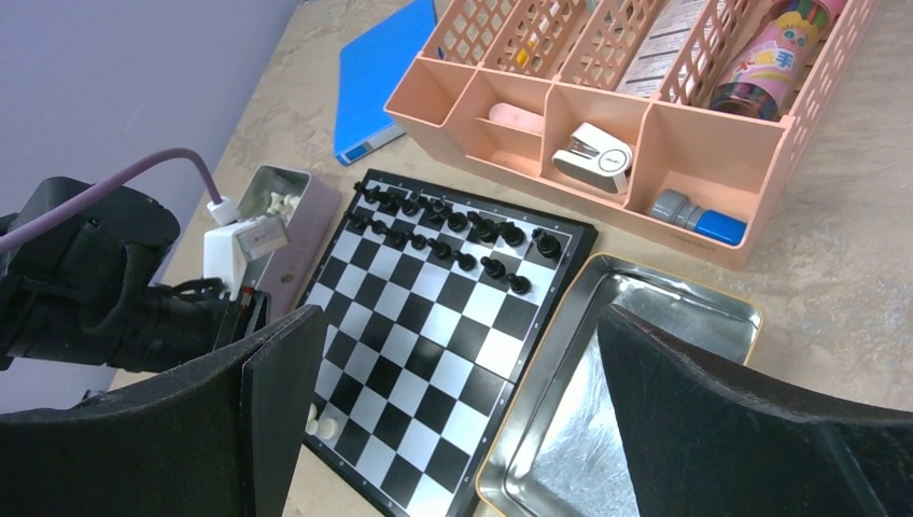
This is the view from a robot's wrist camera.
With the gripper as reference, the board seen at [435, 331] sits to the left.
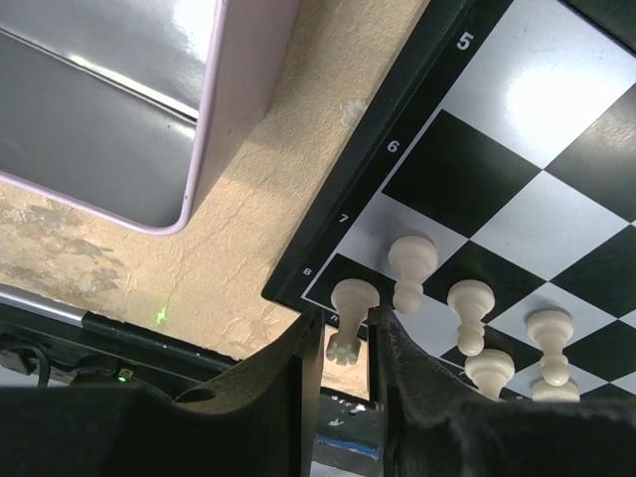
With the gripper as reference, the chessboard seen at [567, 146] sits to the right.
